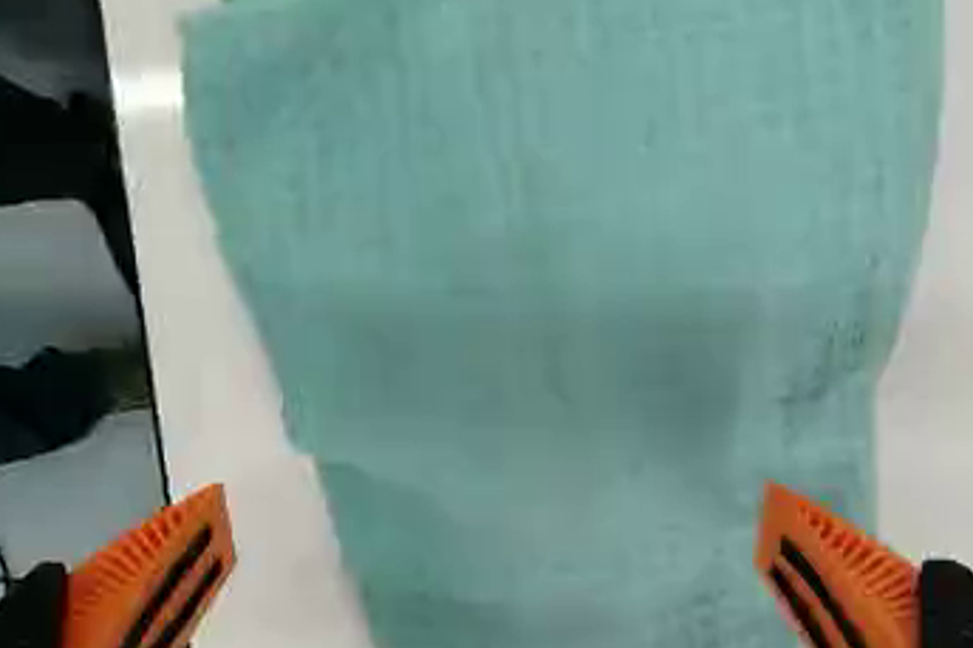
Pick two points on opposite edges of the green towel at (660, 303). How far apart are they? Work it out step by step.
Actual size: about 17.9 cm
Edges: (239, 280), (897, 316)
Size in the image = sqrt((897 - 239)^2 + (316 - 280)^2) = 659 px
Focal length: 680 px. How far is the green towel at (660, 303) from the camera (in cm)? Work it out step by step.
Depth = focal length * actual size / size in the image = 680 * 17.9 / 659 = 18.5 cm
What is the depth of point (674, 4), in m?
0.166
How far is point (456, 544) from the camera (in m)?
0.198
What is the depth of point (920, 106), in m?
0.170
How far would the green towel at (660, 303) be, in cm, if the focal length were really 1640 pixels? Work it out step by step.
Depth = focal length * actual size / size in the image = 1640 * 17.9 / 659 = 44.5 cm
